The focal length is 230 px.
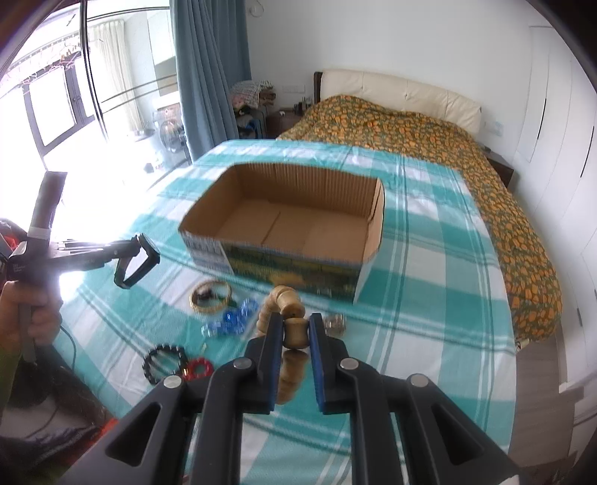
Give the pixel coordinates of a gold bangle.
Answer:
(210, 293)

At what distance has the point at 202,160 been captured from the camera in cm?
68.0

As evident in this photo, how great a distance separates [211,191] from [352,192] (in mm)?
253

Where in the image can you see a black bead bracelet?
(163, 360)

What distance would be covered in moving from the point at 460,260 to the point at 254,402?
418mm

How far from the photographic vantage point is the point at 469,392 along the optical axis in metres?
0.192

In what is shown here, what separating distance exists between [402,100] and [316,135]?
994mm

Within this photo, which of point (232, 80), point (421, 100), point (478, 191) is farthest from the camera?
point (232, 80)

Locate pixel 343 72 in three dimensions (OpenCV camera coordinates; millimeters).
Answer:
(465, -1774, 1622)

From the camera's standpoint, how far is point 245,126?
1955 millimetres

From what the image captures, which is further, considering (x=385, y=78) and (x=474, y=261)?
(x=385, y=78)

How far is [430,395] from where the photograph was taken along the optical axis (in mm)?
52

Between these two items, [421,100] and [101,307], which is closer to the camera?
[101,307]

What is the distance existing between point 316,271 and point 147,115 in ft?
10.479

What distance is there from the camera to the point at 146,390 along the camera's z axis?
8.79 inches

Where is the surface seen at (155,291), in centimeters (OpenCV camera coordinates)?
(-23.6, 5.7, 33.5)

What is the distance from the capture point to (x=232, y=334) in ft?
0.930

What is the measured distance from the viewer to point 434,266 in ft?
1.094

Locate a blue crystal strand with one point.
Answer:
(233, 320)

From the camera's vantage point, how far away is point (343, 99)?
5.504 feet
